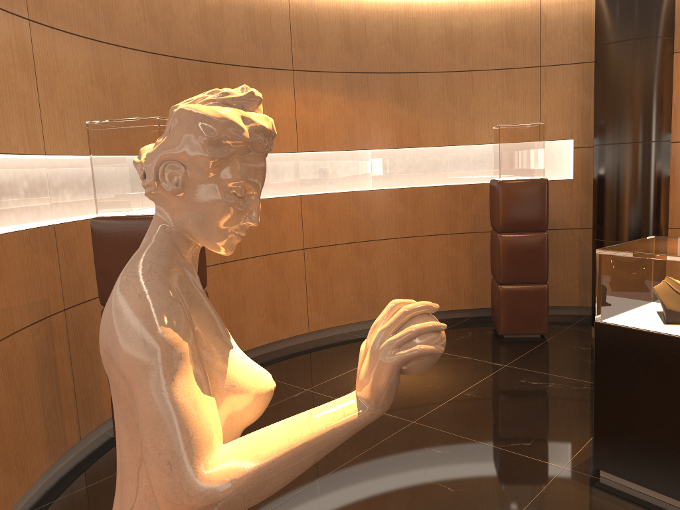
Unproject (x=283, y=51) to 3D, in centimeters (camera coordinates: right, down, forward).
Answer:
(-52, -185, 534)

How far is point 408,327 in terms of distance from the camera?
0.83 metres

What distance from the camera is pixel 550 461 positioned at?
3315mm

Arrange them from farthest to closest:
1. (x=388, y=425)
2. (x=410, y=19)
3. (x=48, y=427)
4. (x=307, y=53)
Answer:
1. (x=410, y=19)
2. (x=307, y=53)
3. (x=388, y=425)
4. (x=48, y=427)

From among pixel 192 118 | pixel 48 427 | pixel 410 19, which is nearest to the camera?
pixel 192 118

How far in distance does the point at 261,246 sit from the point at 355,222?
3.52 feet

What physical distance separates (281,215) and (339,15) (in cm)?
199

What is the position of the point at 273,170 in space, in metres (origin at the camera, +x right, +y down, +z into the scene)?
(-0.61, -0.77, 5.38)

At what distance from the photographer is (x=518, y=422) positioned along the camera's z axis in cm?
383

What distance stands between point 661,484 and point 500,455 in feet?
2.76

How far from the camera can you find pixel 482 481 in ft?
10.3

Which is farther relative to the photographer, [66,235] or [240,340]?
[240,340]

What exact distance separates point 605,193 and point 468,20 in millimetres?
2244

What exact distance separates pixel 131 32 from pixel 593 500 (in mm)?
4098

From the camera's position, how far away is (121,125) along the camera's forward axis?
3.05 metres

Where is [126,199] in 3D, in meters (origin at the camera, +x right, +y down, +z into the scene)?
(-1.13, -0.29, 3.11)

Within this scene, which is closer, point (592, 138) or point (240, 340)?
point (240, 340)

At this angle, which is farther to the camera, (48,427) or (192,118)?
(48,427)

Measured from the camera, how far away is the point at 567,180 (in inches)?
239

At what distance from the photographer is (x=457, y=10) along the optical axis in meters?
5.93

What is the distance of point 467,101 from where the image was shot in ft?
19.9

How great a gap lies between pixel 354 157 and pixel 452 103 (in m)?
1.19

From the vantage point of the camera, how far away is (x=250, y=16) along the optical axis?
510 centimetres
